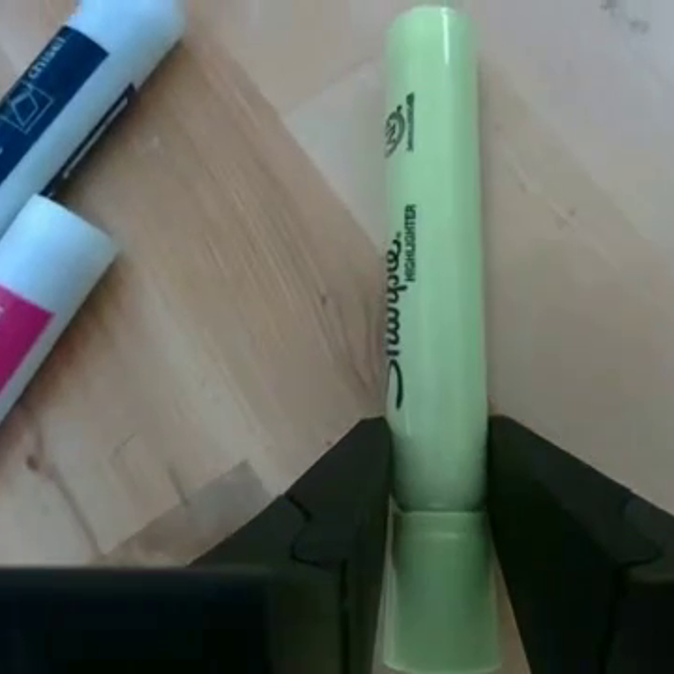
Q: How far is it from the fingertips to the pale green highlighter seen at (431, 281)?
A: 3 cm
